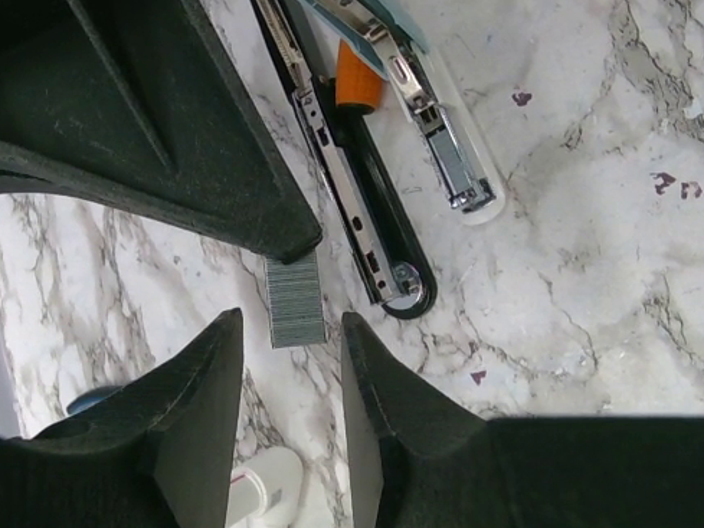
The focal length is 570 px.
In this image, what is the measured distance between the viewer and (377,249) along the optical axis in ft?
1.044

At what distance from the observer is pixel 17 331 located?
0.563 meters

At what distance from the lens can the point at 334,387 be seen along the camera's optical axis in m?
0.372

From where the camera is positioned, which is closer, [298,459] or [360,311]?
[360,311]

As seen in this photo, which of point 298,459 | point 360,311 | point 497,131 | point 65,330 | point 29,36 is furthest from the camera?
point 65,330

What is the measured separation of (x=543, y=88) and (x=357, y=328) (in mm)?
216

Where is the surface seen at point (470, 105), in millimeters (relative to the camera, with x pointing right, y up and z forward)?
(64, 87, 311)

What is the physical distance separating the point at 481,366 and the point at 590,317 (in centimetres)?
6.4

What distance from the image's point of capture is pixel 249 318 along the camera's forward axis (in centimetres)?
40.4

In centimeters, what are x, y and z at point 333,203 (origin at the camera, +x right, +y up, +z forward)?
(-1.2, 3.9, 36.0)

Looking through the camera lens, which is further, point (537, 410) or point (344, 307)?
point (344, 307)

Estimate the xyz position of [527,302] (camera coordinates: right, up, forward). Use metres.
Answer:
(0.093, -0.020, 0.306)

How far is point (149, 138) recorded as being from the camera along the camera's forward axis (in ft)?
0.409

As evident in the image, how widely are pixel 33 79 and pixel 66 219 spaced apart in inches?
16.74

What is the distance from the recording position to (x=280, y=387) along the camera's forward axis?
0.395m

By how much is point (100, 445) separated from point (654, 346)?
0.908 feet

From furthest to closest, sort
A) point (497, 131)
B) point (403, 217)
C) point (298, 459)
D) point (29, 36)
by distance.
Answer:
point (298, 459) > point (403, 217) > point (497, 131) > point (29, 36)

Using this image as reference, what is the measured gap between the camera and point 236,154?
12.7 cm

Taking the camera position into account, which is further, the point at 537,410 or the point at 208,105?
the point at 537,410

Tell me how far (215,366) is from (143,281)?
378 millimetres

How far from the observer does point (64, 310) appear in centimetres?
51.8

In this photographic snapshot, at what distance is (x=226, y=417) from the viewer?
0.124 metres

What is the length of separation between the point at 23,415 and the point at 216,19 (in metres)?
0.452
